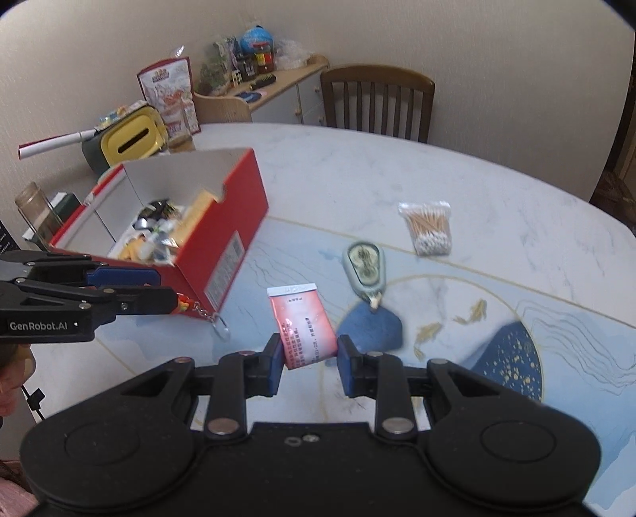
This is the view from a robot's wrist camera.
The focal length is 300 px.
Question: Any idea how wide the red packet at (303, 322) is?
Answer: Maybe 1.0 in.

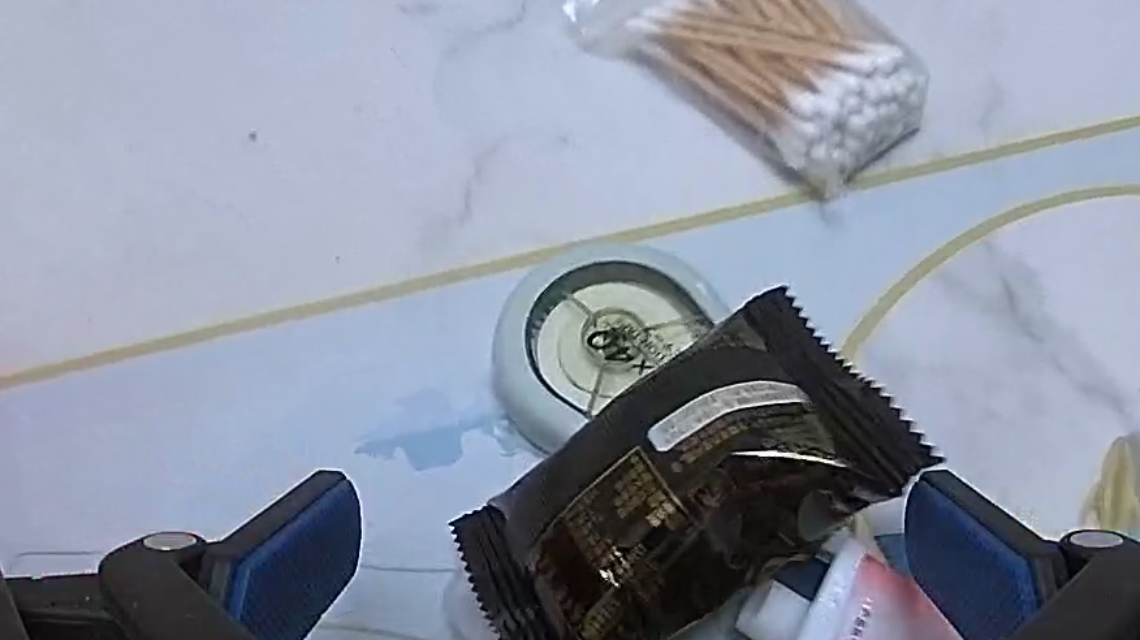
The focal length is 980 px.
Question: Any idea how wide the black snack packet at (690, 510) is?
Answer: Maybe 1.5 in.

